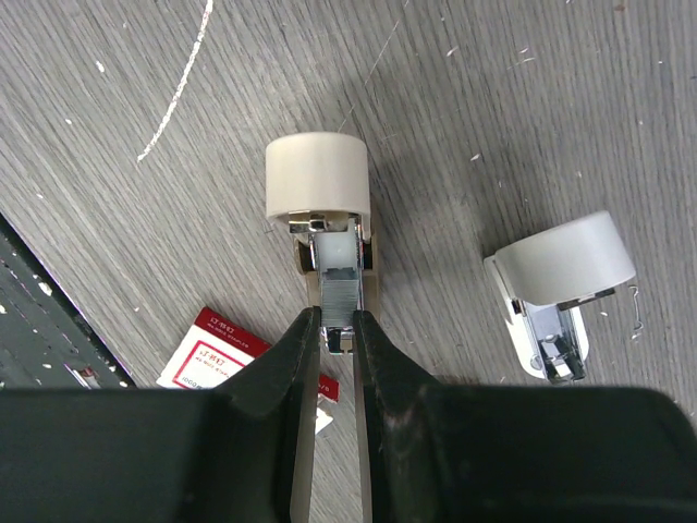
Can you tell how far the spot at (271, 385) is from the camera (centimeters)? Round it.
8 centimeters
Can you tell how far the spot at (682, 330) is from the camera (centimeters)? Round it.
17 centimeters
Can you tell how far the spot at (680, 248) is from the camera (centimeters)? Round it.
16 centimeters
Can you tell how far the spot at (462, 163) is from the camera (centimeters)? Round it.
15 centimeters
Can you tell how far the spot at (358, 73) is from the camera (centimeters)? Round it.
14 centimeters
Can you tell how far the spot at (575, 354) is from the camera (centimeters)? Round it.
16 centimeters
